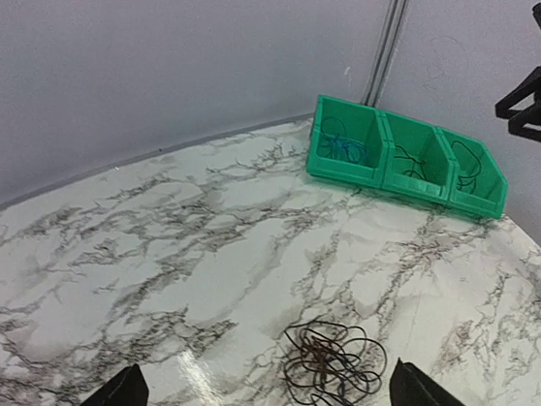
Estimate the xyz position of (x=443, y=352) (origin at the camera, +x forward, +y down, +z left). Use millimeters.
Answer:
(324, 175, -207)

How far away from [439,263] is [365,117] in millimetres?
304

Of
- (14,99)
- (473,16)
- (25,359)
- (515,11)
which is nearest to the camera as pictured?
(25,359)

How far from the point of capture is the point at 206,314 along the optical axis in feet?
1.091

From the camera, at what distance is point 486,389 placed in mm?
287

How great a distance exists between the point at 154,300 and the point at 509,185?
690 mm

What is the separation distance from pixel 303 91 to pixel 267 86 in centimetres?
10.2

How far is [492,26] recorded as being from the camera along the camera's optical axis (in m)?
0.487

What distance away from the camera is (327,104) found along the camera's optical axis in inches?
23.15

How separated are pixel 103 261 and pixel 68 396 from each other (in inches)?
6.70

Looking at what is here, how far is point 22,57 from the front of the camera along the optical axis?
1.038ft

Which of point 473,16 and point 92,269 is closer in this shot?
point 92,269

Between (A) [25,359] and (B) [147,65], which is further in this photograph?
(B) [147,65]

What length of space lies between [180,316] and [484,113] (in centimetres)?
67.5

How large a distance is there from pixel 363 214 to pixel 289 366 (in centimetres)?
26.1

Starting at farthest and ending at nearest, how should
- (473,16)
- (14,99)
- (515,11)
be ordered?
(473,16)
(515,11)
(14,99)

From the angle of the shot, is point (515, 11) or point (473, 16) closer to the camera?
point (515, 11)

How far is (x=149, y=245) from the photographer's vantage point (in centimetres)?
38.8

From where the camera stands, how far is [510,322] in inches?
14.13

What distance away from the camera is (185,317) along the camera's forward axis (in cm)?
32.6

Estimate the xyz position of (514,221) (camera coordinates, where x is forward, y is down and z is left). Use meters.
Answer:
(0.568, 0.034, -0.523)

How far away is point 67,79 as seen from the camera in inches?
14.86

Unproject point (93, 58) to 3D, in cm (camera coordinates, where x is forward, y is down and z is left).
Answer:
(38.3, -20.5, 24.6)
